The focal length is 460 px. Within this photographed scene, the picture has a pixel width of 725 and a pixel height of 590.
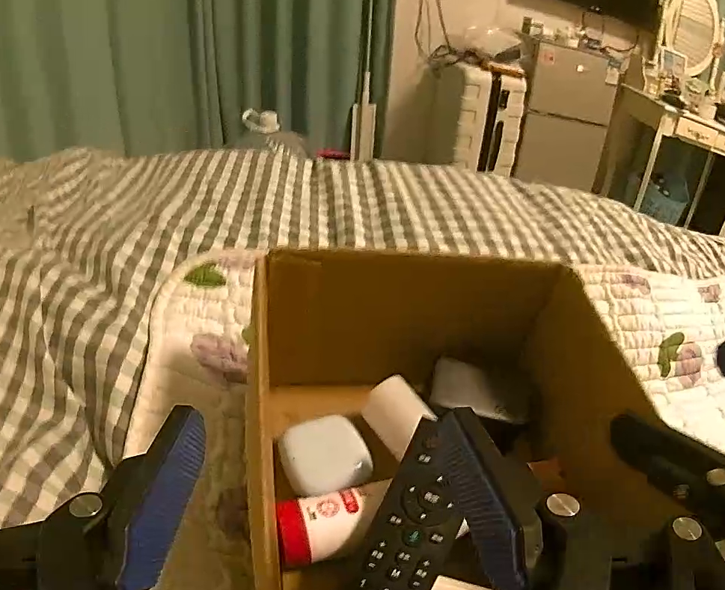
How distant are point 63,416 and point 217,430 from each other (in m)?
0.093

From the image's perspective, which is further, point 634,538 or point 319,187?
point 319,187

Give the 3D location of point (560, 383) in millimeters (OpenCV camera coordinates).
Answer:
(124, 55, 266)

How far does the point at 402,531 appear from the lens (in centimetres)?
19.8

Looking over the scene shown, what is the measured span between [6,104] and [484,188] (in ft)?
3.427

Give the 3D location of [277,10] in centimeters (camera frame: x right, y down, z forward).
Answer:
(-35.9, -129.1, 177.8)

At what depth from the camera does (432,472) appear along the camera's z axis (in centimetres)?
21.3

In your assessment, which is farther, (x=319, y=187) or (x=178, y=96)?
(x=178, y=96)

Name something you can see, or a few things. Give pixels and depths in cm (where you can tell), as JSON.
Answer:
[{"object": "pale blue case", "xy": [324, 455], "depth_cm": 24.5}, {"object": "small fridge", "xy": [563, 122], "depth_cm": 168.7}, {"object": "dressing table", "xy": [705, 137]}, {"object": "open cardboard box", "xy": [399, 302], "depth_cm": 26.6}, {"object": "black remote", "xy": [391, 564], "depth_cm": 18.9}, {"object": "red-capped white bottle", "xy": [324, 522], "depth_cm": 20.6}]

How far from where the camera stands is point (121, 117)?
1295 mm

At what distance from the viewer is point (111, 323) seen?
0.850 ft

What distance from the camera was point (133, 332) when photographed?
0.862ft

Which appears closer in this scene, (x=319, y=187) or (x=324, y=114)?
(x=319, y=187)

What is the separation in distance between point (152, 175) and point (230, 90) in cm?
179.8

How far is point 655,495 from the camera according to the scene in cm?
17.9

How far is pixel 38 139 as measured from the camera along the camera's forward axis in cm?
90.9

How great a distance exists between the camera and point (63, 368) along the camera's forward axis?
0.237m

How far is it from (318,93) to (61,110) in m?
1.310
